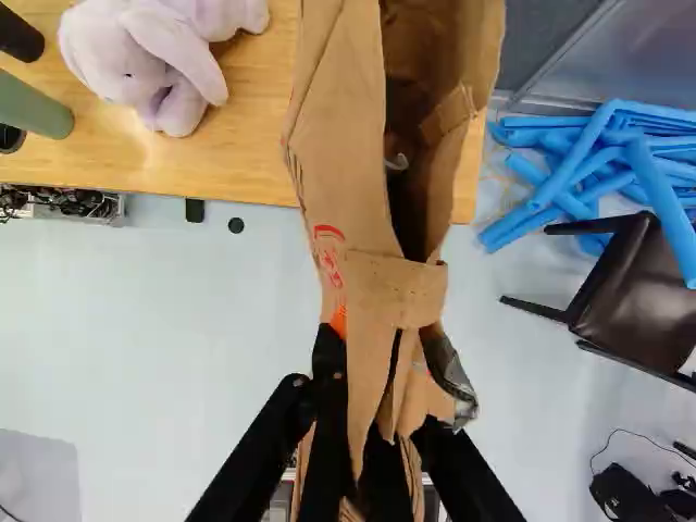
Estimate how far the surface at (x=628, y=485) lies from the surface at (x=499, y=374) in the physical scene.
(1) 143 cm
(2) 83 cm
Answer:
(2) 83 cm
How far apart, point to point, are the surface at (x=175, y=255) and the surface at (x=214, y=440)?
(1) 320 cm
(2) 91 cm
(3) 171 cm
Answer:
(2) 91 cm
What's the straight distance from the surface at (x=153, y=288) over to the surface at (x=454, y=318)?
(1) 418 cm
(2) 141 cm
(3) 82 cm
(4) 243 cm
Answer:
(2) 141 cm
